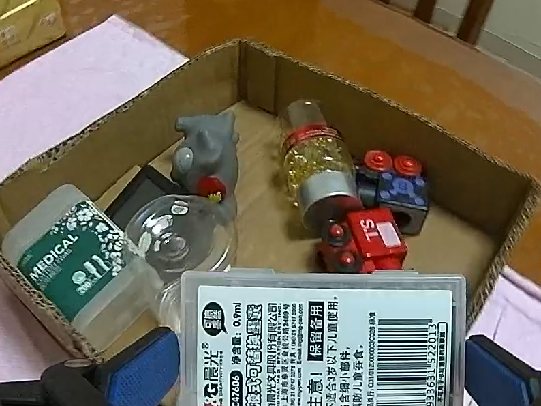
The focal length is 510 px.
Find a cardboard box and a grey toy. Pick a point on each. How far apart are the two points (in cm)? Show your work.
Cardboard box: at (484, 203), depth: about 33.6 cm
Grey toy: at (204, 163), depth: about 28.9 cm
Gap across the image: about 18.1 cm
Depth gap = 33.6 - 28.9 = 4.7 cm
Total distance = sqrt(gap across the image^2 + depth gap^2) = sqrt(18.1^2 + 4.7^2) = 18.7 cm
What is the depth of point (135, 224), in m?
0.21
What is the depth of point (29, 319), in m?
0.28
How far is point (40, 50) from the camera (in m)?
0.46
